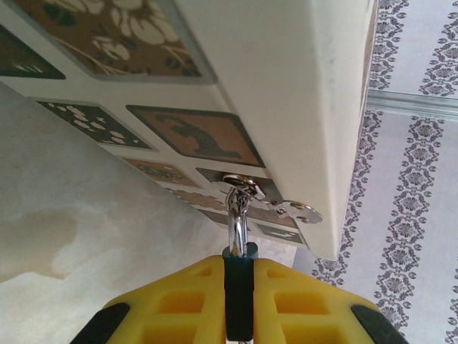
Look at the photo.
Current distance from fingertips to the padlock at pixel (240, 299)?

1.1 centimeters

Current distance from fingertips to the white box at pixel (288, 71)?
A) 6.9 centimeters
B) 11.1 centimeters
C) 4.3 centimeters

A

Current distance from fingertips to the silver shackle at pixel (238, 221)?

1.7 centimeters

